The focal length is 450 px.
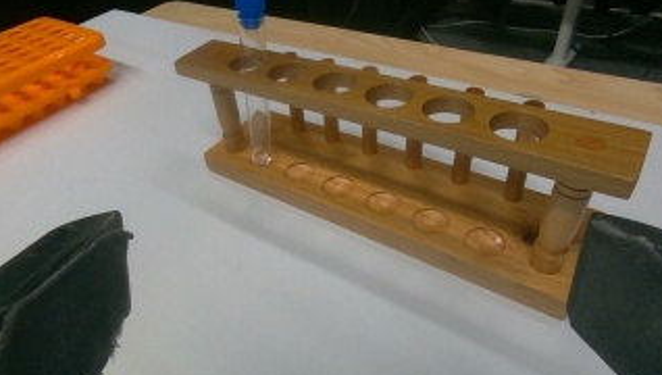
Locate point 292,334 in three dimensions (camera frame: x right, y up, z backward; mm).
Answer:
(-19, -73, -221)

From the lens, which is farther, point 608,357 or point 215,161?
point 215,161

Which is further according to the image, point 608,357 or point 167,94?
point 167,94

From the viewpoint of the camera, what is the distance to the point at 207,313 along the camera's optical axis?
0.233m

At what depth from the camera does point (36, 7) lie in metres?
1.037

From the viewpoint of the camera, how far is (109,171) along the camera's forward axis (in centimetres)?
33.6

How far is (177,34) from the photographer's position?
1.739ft

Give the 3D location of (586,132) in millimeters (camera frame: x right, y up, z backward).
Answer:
(100, 22, -185)

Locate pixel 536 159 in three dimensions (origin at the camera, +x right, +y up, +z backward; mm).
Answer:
(78, 11, -179)

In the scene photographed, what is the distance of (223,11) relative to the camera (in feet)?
2.064

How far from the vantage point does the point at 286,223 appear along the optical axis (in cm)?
28.0

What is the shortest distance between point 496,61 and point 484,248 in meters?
0.279

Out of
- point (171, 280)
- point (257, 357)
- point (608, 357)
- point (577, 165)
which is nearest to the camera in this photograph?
point (608, 357)

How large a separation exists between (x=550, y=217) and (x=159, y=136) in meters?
0.294

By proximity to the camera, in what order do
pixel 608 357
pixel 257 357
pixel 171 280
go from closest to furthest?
pixel 608 357
pixel 257 357
pixel 171 280

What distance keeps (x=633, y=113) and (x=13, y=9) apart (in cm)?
118.9

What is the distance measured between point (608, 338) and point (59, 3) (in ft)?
4.380

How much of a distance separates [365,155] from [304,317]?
11.9cm

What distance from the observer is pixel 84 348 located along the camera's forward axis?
6.9cm

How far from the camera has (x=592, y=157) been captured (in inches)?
6.83

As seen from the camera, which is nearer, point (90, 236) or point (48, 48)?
point (90, 236)

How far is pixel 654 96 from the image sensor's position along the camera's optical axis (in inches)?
15.07

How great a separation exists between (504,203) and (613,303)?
0.611 ft
